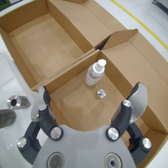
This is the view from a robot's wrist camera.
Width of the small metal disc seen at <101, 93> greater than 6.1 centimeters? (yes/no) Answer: no
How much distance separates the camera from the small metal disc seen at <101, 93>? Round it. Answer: 26 centimeters
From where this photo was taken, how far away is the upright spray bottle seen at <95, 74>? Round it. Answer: 17 centimeters
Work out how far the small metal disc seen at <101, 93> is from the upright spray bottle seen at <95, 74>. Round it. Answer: 11 centimeters
